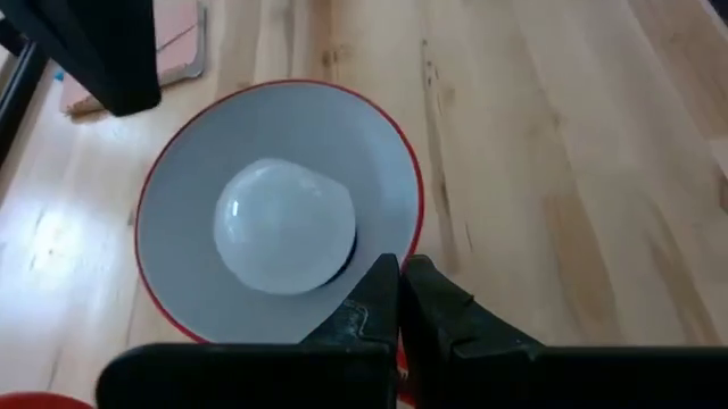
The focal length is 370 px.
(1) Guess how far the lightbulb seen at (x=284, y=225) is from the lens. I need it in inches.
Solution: 5.8 in
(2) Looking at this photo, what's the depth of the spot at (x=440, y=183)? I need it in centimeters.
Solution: 28.4 cm
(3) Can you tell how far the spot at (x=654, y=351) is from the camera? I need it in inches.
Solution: 1.4 in
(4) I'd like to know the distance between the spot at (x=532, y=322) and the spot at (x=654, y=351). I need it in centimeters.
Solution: 21.8 cm
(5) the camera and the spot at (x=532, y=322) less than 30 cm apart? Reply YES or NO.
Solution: YES
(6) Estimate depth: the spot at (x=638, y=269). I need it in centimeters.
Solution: 22.8 cm
